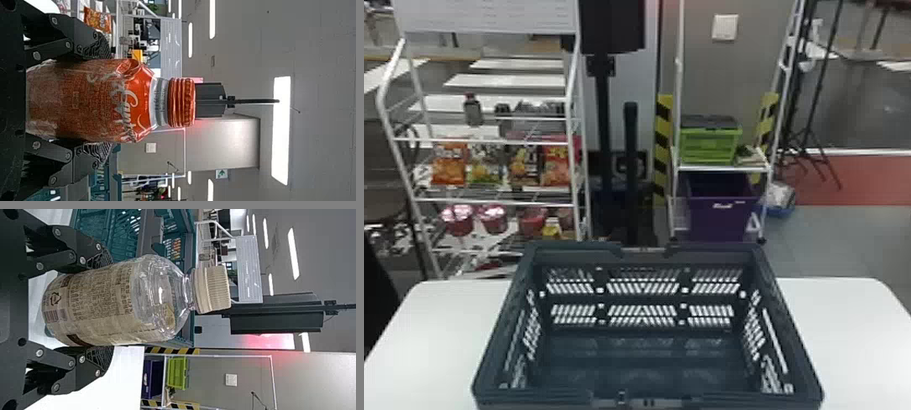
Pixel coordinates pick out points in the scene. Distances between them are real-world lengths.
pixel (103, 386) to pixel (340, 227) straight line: 13 feet.
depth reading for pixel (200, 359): 7 feet.
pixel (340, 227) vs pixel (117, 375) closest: Pixel (117, 375).
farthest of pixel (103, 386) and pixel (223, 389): Pixel (223, 389).
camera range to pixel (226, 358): 7 feet.
